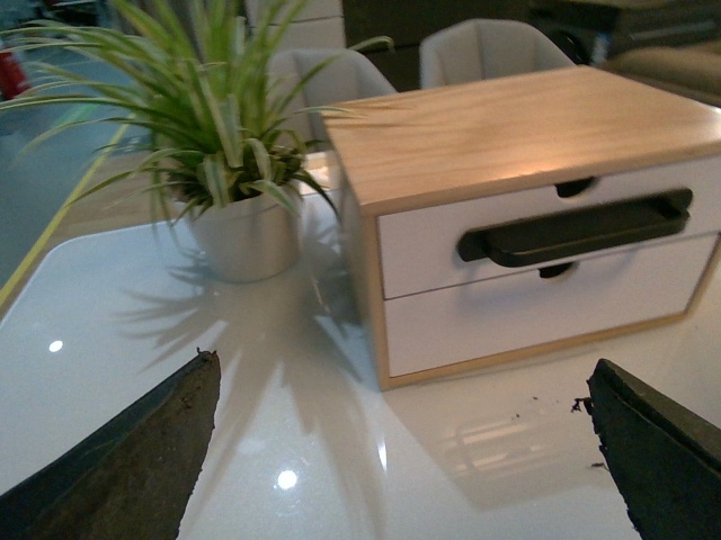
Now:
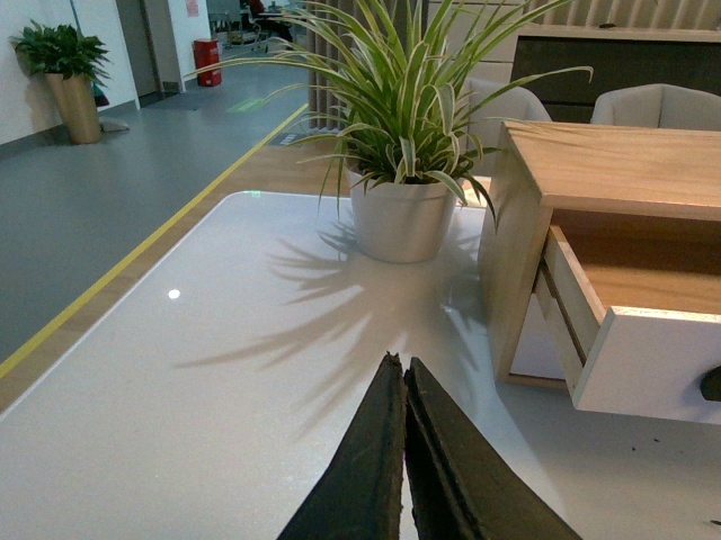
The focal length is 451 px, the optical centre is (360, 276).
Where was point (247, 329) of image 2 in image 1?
[102, 416]
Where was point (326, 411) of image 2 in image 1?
[210, 487]
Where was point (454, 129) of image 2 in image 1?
[272, 128]
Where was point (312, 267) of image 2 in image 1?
[166, 313]
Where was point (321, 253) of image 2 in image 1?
[174, 293]
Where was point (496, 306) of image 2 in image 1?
[362, 309]
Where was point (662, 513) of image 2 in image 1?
[554, 473]
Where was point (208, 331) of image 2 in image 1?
[55, 435]
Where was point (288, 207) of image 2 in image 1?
[127, 246]
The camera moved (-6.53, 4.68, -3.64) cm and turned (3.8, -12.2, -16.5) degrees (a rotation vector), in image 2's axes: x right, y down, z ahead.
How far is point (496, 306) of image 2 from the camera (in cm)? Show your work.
In image 1: (362, 309)
Lens distortion: small
Corrected for the turn = (362, 309) rotated by (-3.8, 12.2, 16.5) degrees = (444, 353)
Shift in x = 444 - 496 = -52 px
Pixels from centre = 444 - 360 = 84 px
Depth = (focal length × move right - pixels from centre × move ahead) / shift = (451 × (-6.53) - 84 × (-3.64)) / (-52) = (-2945.03 - (-305.76)) / (-52) = -2639.27 / (-52) = 50.8 cm
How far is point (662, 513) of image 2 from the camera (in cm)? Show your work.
In image 1: (554, 473)
Lens distortion: small
Corrected for the turn = (554, 473) rotated by (-3.8, 12.2, 16.5) degrees = (607, 605)
Shift in y = 605 - 513 = 92 px
Pixels from centre = 605 - 276 = 329 px
Depth = (focal length × move down - pixels from centre × move ahead) / shift = (451 × 4.68 - 329 × (-3.64)) / 92 = (2110.68 - (-1197.56)) / 92 = 3308.24 / 92 = 36.0 cm
